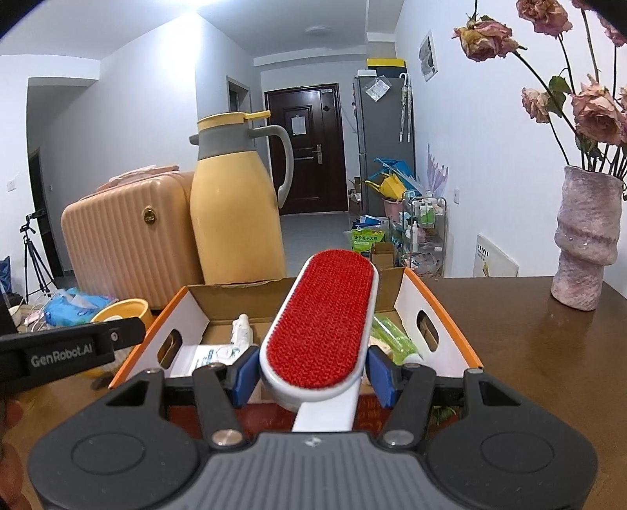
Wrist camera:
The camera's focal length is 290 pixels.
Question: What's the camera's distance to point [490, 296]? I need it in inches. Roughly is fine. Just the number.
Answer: 17

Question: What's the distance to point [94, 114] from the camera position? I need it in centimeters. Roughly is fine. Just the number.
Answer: 221

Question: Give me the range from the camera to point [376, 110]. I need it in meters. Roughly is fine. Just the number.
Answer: 2.47

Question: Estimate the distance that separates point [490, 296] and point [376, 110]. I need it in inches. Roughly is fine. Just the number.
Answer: 105

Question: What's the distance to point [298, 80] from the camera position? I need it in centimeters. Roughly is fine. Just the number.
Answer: 375

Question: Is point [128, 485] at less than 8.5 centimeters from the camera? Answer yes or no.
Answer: yes

